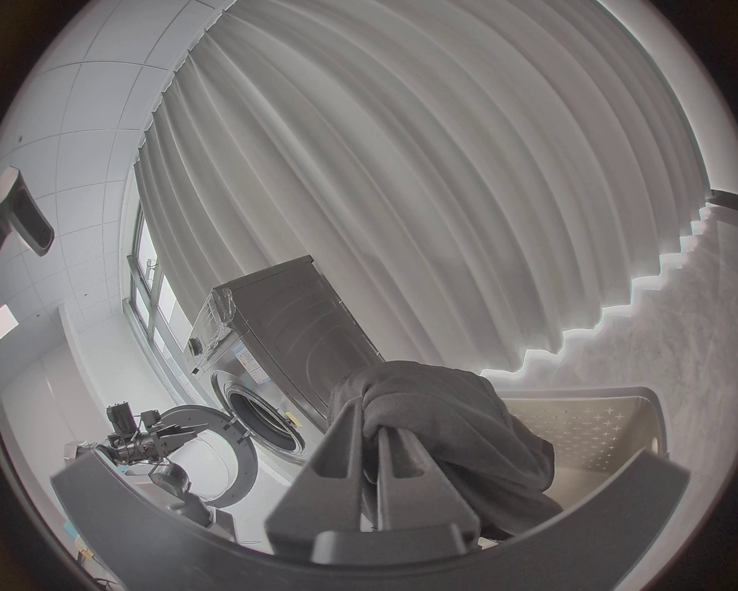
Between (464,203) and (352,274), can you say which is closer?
(464,203)

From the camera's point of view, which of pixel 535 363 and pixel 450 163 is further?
pixel 535 363

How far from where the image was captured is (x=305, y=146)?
0.58 metres

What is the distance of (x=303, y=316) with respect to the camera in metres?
0.55

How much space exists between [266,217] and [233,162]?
355mm

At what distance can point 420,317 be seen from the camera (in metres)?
0.68

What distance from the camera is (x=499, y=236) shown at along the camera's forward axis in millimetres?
548

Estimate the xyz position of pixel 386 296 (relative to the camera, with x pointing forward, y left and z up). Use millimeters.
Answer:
(768, -66, -5)

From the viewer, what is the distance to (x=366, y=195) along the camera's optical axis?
2.100 ft

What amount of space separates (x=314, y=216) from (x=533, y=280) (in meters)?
0.80

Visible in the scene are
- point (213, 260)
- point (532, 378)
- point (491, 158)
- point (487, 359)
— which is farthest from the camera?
point (213, 260)

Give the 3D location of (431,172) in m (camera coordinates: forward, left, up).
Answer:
(0.545, -0.191, 0.382)

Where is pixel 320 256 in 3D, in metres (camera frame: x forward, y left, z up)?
(0.711, 0.180, 0.142)

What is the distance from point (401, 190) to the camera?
1.962ft

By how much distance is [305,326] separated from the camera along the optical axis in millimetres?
539

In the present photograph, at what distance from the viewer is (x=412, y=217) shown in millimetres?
635

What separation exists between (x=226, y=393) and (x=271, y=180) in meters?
0.81

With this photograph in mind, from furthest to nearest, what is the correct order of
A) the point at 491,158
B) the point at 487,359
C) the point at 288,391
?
1. the point at 487,359
2. the point at 491,158
3. the point at 288,391

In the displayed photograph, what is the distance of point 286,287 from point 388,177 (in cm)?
47.6

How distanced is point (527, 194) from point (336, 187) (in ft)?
2.02

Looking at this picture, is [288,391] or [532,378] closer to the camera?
[288,391]

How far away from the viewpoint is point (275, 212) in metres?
0.77

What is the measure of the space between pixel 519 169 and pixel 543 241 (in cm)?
24.2
